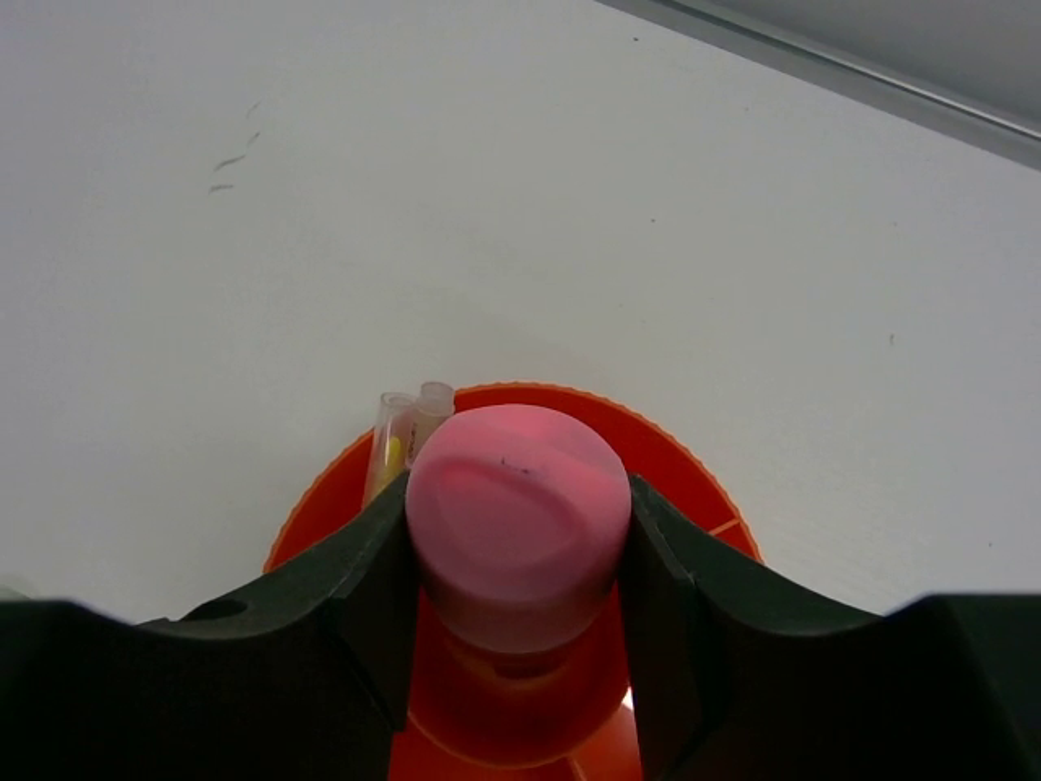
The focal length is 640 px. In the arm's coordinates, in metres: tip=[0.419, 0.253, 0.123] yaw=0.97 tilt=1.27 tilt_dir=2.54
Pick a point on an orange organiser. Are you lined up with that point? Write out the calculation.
Orange organiser: pixel (661, 464)
Going straight down, the gripper lands at: (520, 491)
Gap right in the picture ≈ 0.042 m
Gap up in the picture ≈ 0.020 m
Picture right, in the arm's axes = (cos(yaw), sin(yaw)) = (cos(0.97), sin(0.97)) = (0.565, 0.825)
Picture up, in the arm's axes = (-sin(yaw), cos(yaw)) = (-0.825, 0.565)
Move = gap right * picture right + gap up * picture up = 0.042 * (0.565, 0.825) + 0.020 * (-0.825, 0.565) = (0.007, 0.046) m
Goal = tip + move = (0.419, 0.253) + (0.007, 0.046) = (0.426, 0.299) m
Length of the move = sqrt(0.007^2 + 0.046^2) = 0.047 m
Lined up (within 0.02 m)? 0.047 >= 0.02, so no
